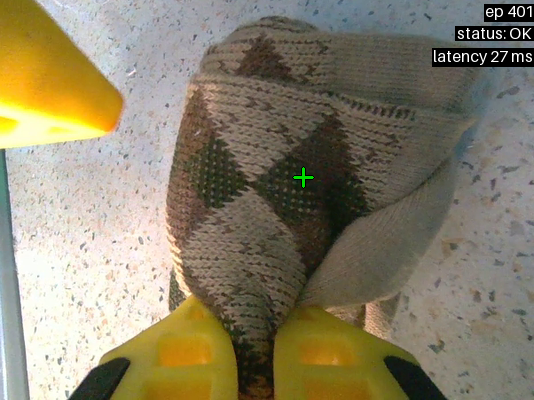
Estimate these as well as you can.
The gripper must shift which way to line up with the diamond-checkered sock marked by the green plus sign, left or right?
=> right
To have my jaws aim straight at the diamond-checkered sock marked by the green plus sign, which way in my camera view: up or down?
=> up
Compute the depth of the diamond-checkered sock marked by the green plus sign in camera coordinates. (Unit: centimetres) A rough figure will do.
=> 8 cm
